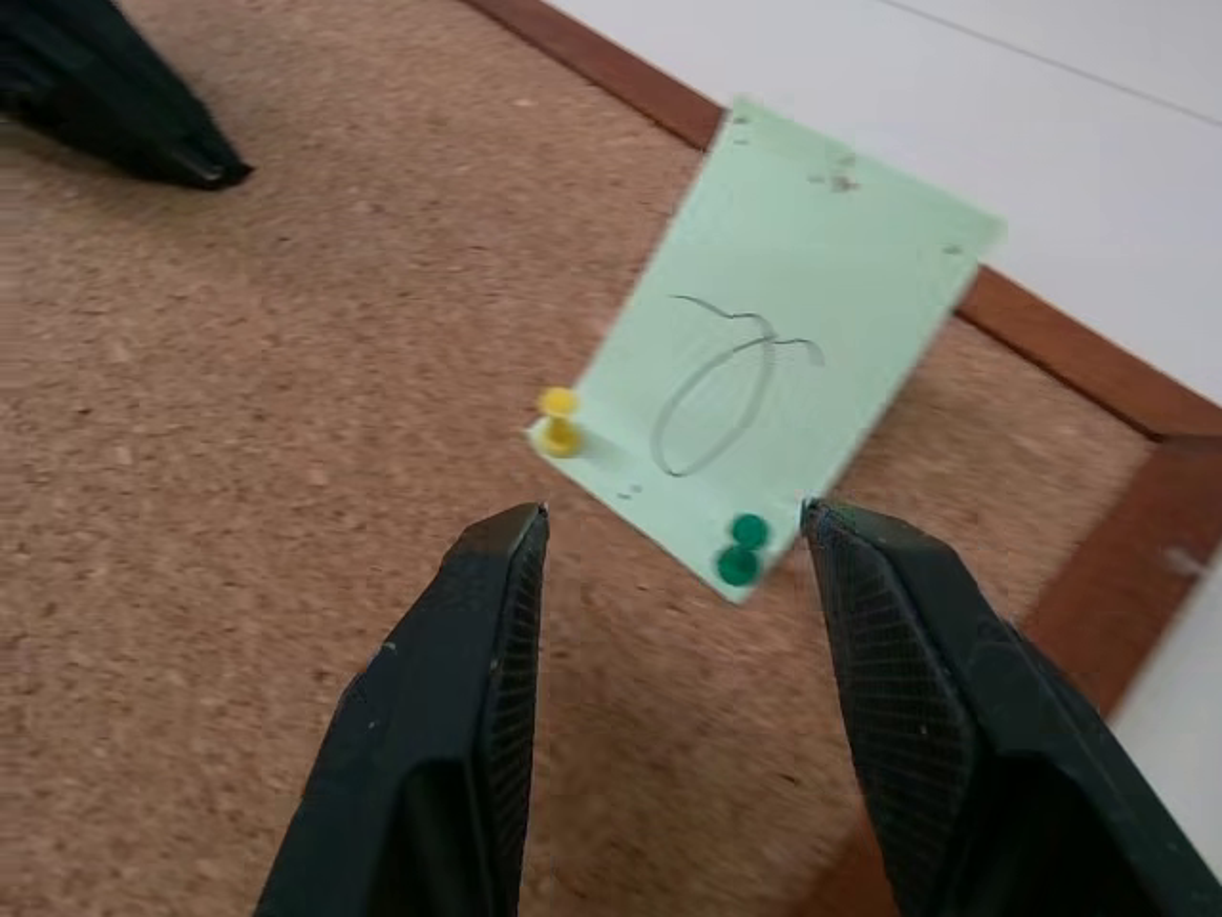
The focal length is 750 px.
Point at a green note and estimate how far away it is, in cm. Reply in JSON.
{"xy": [799, 285], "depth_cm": 13.2}
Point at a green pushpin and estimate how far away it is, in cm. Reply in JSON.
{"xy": [736, 562], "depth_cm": 12.5}
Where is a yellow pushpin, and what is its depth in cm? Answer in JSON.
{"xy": [558, 440], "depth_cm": 13.8}
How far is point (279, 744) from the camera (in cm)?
10.7
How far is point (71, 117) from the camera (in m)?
0.16
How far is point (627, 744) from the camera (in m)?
0.11
